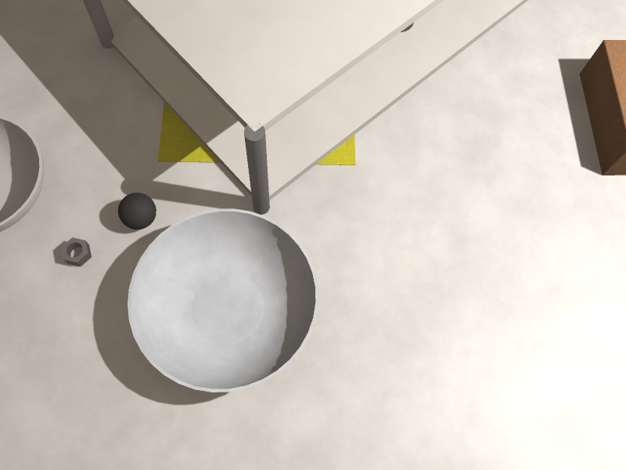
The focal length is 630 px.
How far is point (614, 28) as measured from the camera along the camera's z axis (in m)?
0.82

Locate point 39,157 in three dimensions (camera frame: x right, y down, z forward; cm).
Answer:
(-28.8, -8.2, 66.0)

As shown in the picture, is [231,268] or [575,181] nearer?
[231,268]

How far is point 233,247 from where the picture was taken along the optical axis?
669mm

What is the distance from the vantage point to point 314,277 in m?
0.62

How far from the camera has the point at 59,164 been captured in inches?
28.04

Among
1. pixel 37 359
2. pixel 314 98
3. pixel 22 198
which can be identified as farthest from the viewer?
pixel 314 98

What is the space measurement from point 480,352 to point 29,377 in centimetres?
45.8

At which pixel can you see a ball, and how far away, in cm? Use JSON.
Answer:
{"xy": [137, 211], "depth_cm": 65.4}

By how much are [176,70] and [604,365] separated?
583 mm

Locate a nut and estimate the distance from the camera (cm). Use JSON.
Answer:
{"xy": [73, 245], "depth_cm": 66.9}

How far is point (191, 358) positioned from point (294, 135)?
277 millimetres

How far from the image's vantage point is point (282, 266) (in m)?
0.66

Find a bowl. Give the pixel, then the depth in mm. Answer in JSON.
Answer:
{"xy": [223, 300], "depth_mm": 657}

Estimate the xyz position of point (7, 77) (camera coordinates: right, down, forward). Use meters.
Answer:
(-0.367, -0.189, 0.753)

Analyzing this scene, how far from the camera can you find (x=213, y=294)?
659 mm

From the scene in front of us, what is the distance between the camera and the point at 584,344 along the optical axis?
25.95 inches

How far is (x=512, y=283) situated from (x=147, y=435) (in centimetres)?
41.0

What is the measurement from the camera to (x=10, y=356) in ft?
2.07

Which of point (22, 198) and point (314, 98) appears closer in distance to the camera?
point (22, 198)
